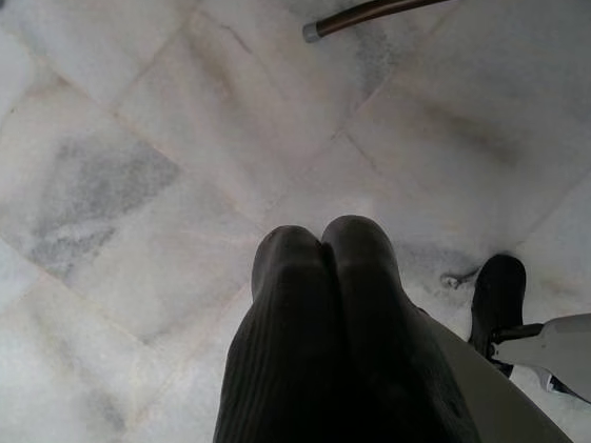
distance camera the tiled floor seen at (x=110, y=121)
From where the picture was taken, the tiled floor seen at (x=110, y=121) is about 64.2 centimetres away.
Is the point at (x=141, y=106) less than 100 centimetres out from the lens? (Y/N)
Y
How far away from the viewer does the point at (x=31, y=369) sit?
The distance between the lens and the point at (x=31, y=369) is 66.0 centimetres.
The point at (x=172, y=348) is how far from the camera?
The camera is separated from the point at (x=172, y=348) by 66.0 centimetres.
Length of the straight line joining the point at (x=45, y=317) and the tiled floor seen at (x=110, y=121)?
The straight-line distance between the point at (x=45, y=317) and the tiled floor seen at (x=110, y=121) is 31.9 centimetres.
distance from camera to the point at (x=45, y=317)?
Seen from the camera, the point at (x=45, y=317) lies at a depth of 65.5 centimetres.
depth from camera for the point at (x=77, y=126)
Along the camera's viewing axis, the point at (x=77, y=126) is 64.1 centimetres out.
